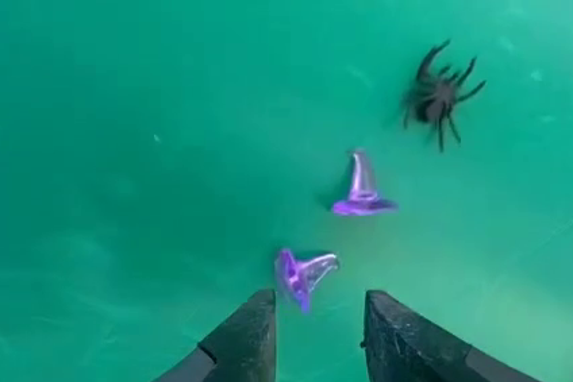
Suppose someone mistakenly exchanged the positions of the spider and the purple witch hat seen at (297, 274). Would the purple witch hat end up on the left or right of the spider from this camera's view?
right
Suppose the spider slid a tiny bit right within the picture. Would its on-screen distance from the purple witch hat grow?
yes
